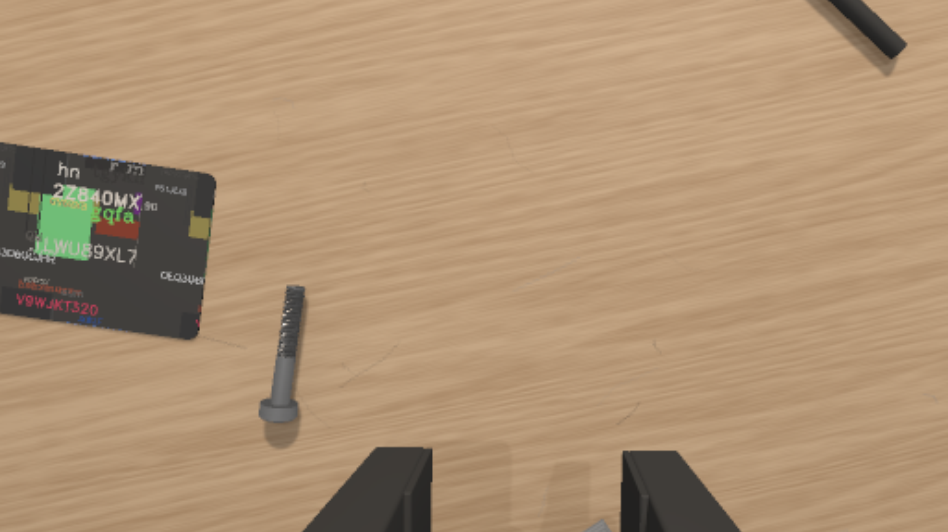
To point the jaws dead-on at the card, how much should they move horizontally and vertically in the end effector's frame? Use a full sentence.
Aiming the tool tip at the card without moving forward requires 0.14m to the left and 0.05m up.

if the hand moves 0.2m straight ahead, does it still fall short of the surface at (523, 307)
No

Find: distance between gripper tips and the bolt. Use a full sentence.
The bolt sits 0.11m from the gripper's fingertips.

What distance along the pointing axis separates the jaws from the card? Use a full sentence.
Along the tool axis, the card sits beyond the tool tip by 0.08m.

You're looking through the wrist camera. How would you move to aim straight at the surface at (523, 307)? Use a full sentence.
To line the gripper up with the surface at (523, 307), it should move 0.00m to the left and 0.03m up.

What is the distance between the camera and the surface at (6, 525)? Use a full sentence.
The surface at (6, 525) appears at a camera distance of 0.20m.

The surface at (6, 525) is on the left or the right of the end effector? Use a full sentence.
Aligning the TCP with the surface at (6, 525) requires a shift to the left.

